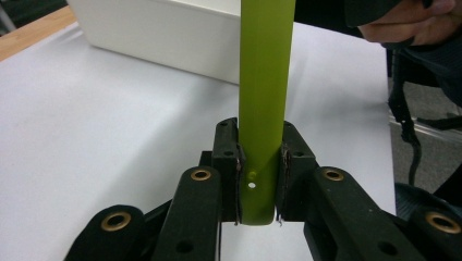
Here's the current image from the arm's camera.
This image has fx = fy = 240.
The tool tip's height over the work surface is 11 cm.
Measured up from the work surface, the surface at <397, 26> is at 12 cm.
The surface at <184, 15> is 8 cm above the work surface.
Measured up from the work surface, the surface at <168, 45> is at 4 cm.
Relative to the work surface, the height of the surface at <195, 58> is 3 cm.
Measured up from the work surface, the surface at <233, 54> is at 5 cm.
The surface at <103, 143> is 0 cm above the work surface.
